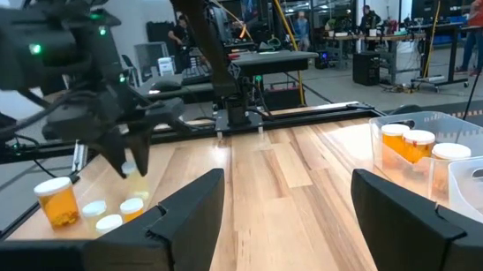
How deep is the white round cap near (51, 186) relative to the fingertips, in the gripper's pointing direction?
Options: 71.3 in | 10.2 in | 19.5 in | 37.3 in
10.2 in
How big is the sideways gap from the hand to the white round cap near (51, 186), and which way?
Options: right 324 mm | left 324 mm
left 324 mm
